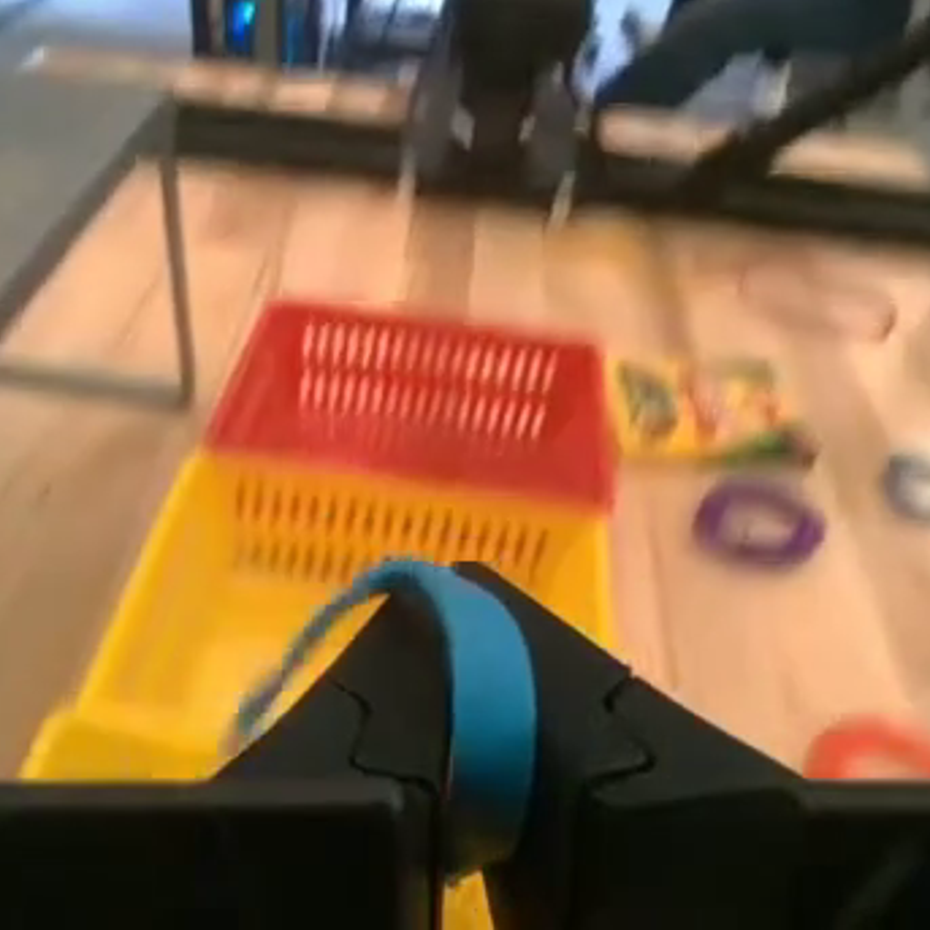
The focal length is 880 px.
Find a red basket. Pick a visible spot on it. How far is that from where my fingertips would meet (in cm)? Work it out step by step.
Where the fingertips would meet: at (456, 603), depth ≈ 11.0 cm
Red basket: at (418, 399), depth ≈ 42.0 cm
Forward = object depth - fingertip depth = 42.0 - 11.0 = 31.0 cm
Right of the fingertips ≈ 1.1 cm
Down from the fingertips ≈ -4.3 cm
Straight-line distance = sqrt(forward^2 + right^2 + down^2) = sqrt(31.0^2 + 1.1^2 + (-4.3)^2) = 31.3 cm
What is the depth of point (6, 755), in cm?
29.1
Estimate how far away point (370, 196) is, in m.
0.61
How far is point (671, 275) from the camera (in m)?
0.56
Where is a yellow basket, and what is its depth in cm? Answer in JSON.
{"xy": [269, 532], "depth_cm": 33.7}
